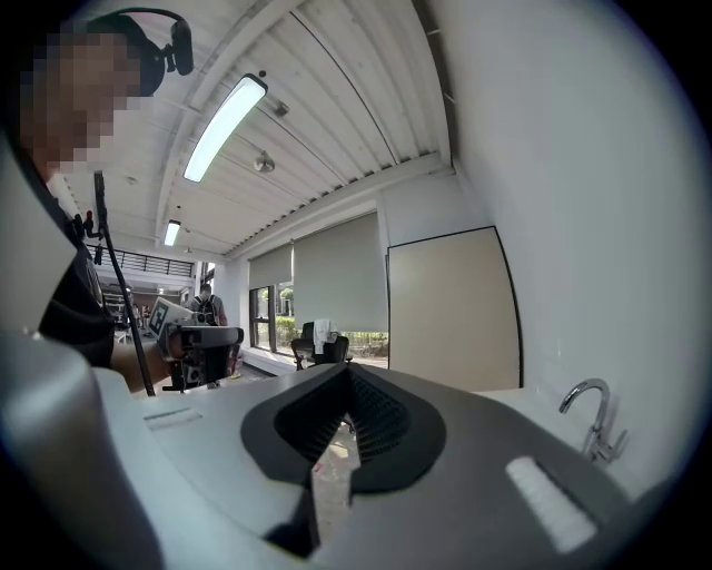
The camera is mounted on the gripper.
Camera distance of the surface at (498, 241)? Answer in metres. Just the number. 1.00
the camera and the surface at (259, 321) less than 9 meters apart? yes
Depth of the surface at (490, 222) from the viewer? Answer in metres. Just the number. 1.12
